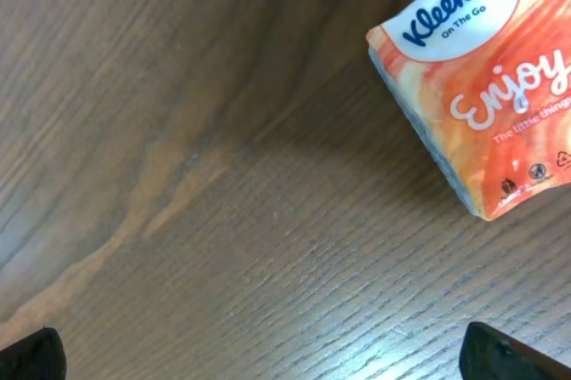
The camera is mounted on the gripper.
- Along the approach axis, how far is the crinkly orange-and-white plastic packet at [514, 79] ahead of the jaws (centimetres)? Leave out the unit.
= 4.5
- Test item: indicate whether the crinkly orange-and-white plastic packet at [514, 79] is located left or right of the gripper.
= right
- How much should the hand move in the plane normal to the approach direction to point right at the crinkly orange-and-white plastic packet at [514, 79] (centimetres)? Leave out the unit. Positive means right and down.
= [7.3, -6.1]
